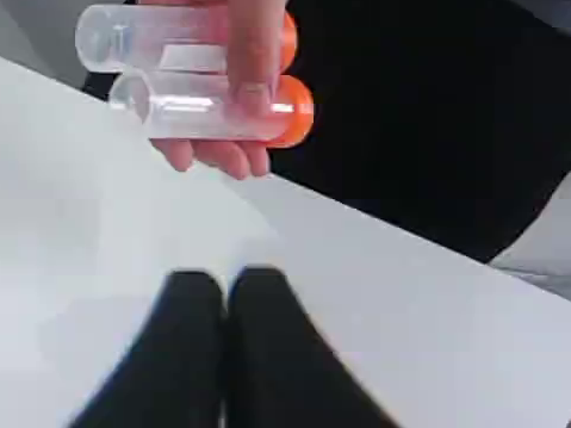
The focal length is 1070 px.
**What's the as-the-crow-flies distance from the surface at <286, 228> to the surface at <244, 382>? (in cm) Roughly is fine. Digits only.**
59

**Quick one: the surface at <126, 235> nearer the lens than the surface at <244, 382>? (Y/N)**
N

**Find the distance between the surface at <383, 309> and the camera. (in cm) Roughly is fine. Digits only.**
66

